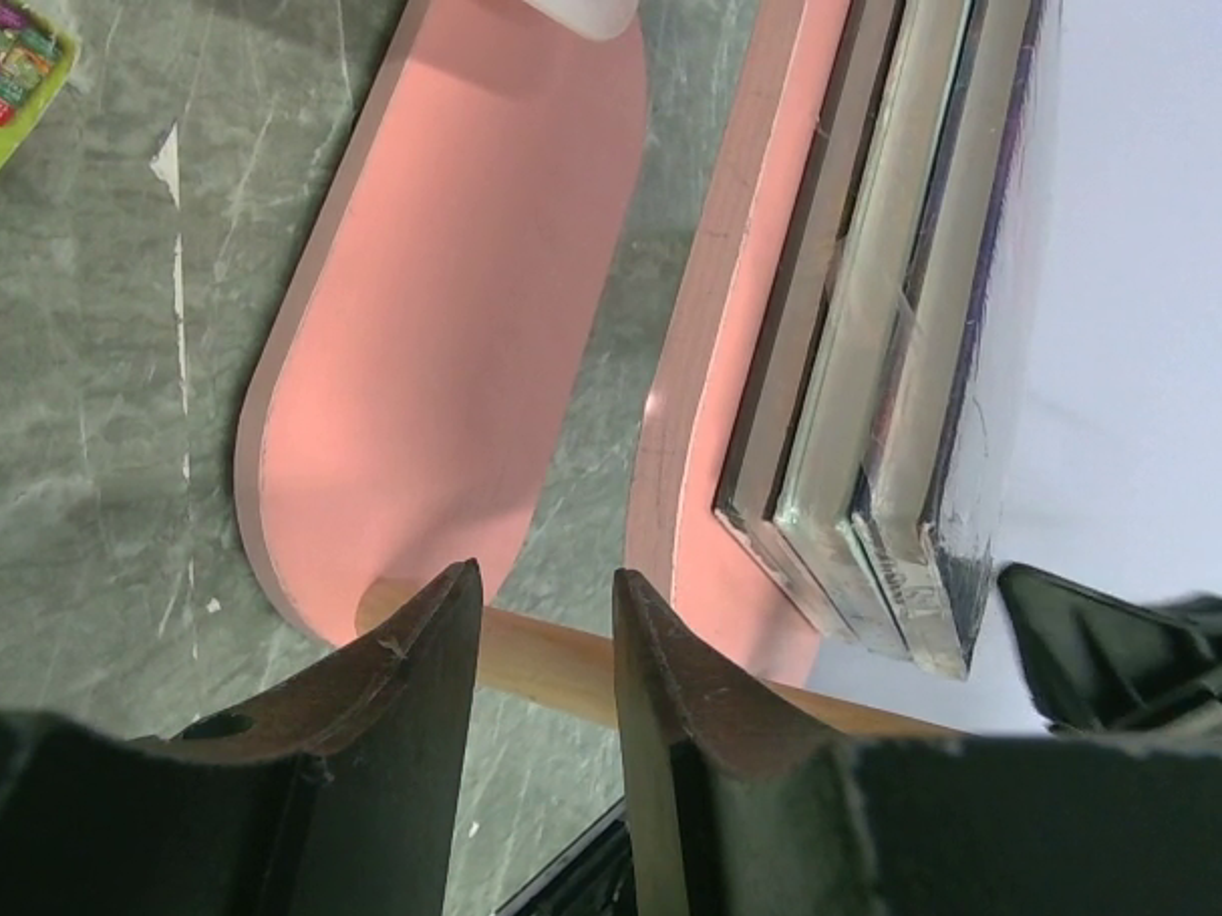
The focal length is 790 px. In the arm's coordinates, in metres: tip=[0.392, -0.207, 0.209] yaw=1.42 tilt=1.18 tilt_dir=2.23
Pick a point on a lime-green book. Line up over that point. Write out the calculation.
Lime-green book: at (3, 61)
Spot straight below the gripper: (41, 492)
Gap right in the image ≈ -0.019 m
Gap up in the image ≈ 0.114 m
Image right, in the arm's axes = (cos(yaw), sin(yaw)) = (cos(1.42), sin(1.42)) = (0.150, 0.989)
Image up, in the arm's axes = (-sin(yaw), cos(yaw)) = (-0.989, 0.150)
Move = gap right × image right + gap up × image up = -0.019 × (0.150, 0.989) + 0.114 × (-0.989, 0.150) = (-0.116, -0.002) m
Target = tip + move = (0.392, -0.207) + (-0.116, -0.002) = (0.276, -0.209) m
Length of the move = √((-0.116)² + (-0.002)²) = 0.116 m
Lined up before moving (within 0.02 m)? 0.116 ≥ 0.02, so no
